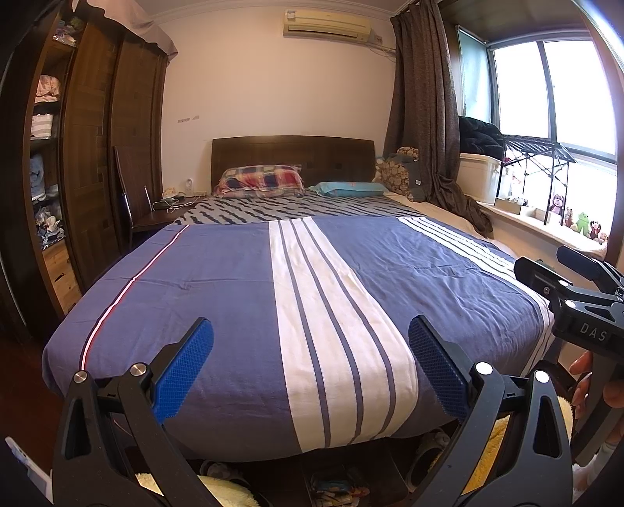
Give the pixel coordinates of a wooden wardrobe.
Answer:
(101,155)

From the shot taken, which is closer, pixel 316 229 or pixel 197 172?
pixel 316 229

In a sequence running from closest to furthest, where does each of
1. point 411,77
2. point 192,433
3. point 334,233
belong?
point 192,433, point 334,233, point 411,77

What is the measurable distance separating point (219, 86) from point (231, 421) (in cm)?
235.6

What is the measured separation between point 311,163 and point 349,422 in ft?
6.518

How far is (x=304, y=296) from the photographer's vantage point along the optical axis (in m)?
0.498

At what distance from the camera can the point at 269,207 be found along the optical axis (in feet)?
4.620

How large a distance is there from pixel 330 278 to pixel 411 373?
0.306 metres

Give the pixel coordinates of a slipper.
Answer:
(429,454)

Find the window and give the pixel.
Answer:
(546, 85)

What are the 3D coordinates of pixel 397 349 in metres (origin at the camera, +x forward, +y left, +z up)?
(0.342, -0.134, -0.156)

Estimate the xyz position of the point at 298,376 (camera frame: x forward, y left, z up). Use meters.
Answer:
(0.304, 0.020, -0.175)

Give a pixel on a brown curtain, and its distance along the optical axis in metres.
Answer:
(424, 116), 1.461 metres

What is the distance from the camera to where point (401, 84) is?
5.715 feet

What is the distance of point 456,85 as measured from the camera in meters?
1.362

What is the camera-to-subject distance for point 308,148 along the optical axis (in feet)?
6.427

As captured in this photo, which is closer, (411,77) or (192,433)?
(192,433)

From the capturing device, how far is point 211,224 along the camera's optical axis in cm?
100.6

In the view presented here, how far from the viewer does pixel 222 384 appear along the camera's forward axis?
0.930 ft

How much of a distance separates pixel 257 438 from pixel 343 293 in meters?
0.337

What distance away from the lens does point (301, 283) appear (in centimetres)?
54.9

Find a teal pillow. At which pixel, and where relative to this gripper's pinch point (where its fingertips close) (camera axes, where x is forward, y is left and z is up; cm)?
[348, 189], offset (159.4, -26.3, 49.1)

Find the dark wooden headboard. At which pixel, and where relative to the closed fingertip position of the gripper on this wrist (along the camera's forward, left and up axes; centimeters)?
(293, 152), offset (181.9, 17.3, 88.7)
